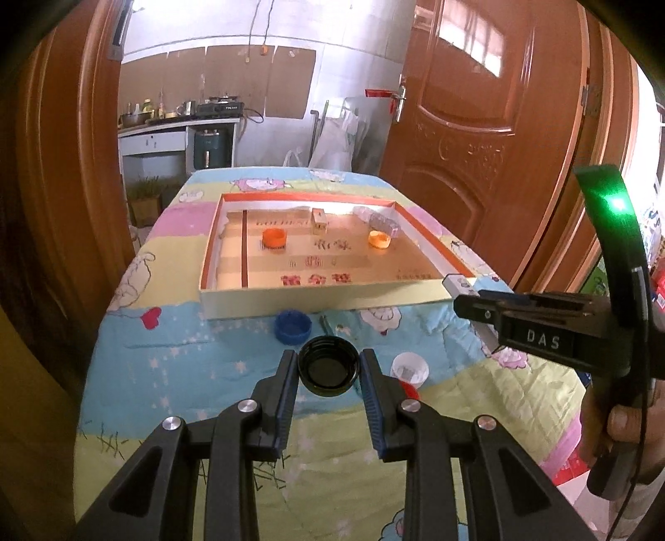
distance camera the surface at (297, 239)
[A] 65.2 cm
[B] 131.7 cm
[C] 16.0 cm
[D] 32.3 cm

D

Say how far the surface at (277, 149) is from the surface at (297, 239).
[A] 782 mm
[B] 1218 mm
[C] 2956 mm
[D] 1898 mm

D

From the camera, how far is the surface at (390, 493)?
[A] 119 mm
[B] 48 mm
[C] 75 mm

A

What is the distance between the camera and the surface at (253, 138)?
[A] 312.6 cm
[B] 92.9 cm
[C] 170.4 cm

C

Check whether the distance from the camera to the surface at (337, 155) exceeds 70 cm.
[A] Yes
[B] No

A

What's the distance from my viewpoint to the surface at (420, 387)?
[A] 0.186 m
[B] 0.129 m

A

